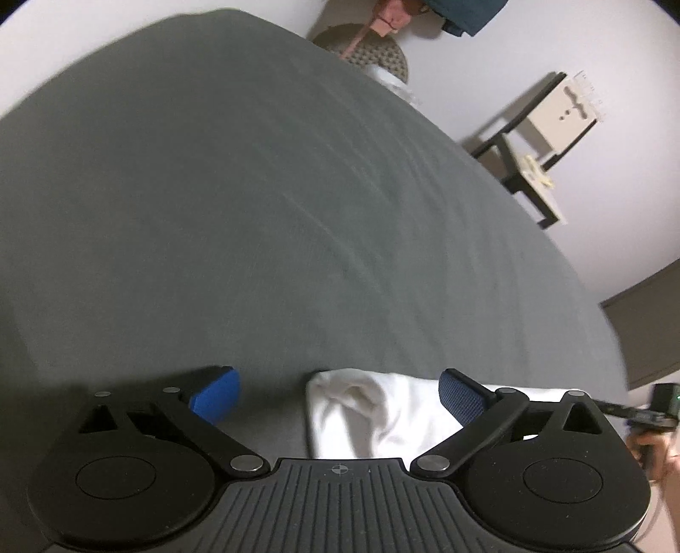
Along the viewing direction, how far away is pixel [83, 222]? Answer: 13.1 cm.
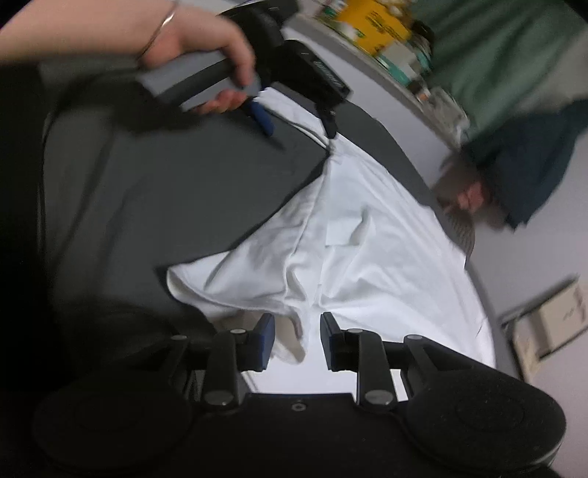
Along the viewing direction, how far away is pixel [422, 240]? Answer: 49.1 cm.
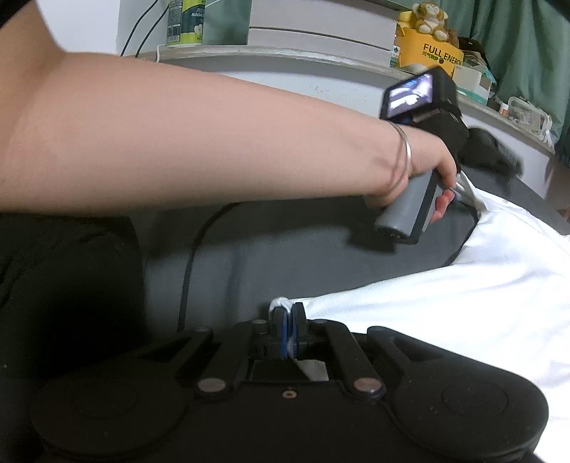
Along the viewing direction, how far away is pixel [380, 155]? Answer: 15.7 cm.
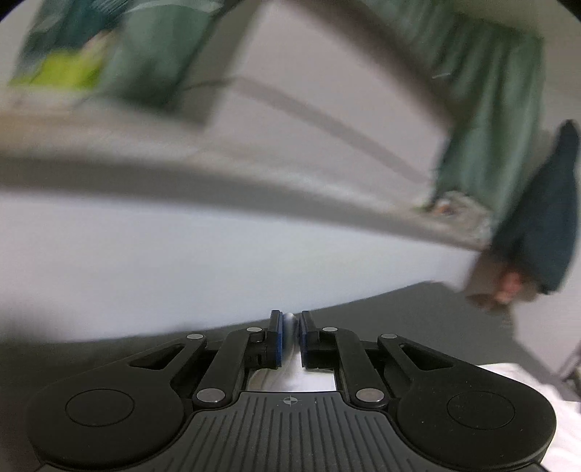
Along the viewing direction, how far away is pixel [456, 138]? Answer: 120.0 cm.
